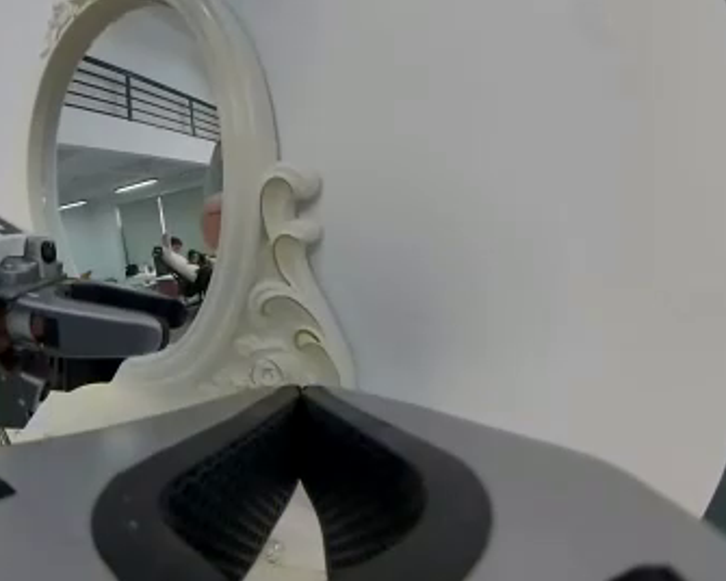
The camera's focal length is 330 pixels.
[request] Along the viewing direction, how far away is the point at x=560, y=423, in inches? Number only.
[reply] 14.9
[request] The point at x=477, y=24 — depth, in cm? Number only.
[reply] 27.6
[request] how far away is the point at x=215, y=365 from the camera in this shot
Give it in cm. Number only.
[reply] 40.1
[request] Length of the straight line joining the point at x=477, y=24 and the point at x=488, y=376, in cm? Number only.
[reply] 37.9
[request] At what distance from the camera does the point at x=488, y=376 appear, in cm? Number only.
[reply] 37.3
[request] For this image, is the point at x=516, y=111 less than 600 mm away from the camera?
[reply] Yes
